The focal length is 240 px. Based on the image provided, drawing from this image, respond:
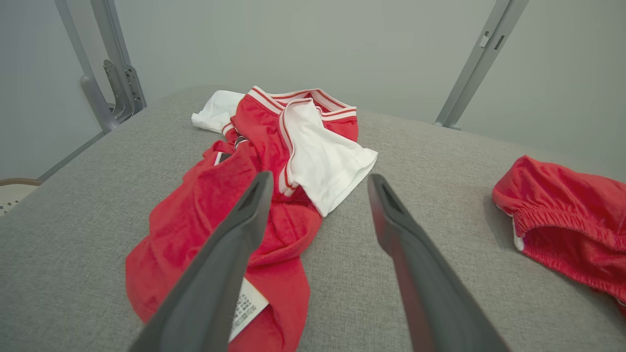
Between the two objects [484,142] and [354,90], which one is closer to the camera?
[484,142]

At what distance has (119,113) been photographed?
78.5 cm

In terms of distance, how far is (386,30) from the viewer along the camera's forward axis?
1.879ft

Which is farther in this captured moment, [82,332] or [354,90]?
[354,90]

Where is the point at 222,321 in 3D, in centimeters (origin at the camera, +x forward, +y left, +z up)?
(6.0, 2.3, -4.0)

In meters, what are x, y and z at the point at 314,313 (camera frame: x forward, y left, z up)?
(0.167, -0.002, -0.103)

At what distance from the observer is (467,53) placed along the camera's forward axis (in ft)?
1.910

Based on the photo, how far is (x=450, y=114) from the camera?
68.9cm

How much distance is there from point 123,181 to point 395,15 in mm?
624

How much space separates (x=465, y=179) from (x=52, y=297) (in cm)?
40.9

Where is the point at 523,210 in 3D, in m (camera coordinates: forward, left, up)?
(0.210, -0.193, -0.038)

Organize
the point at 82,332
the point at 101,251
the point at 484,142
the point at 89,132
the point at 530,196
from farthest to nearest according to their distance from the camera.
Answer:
the point at 89,132 → the point at 484,142 → the point at 530,196 → the point at 101,251 → the point at 82,332

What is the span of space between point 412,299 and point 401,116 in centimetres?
71.4

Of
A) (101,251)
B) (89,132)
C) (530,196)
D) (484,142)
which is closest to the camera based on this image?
(101,251)

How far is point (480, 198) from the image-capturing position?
273 mm

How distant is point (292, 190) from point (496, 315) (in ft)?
0.624

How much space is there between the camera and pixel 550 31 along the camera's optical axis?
53.1cm

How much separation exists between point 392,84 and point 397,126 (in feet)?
1.044

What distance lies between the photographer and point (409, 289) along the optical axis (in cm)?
6.4

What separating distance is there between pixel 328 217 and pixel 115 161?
242 mm

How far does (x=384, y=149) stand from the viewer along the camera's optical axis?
1.049 feet

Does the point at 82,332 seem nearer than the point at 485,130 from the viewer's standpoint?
Yes

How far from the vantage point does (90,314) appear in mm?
150
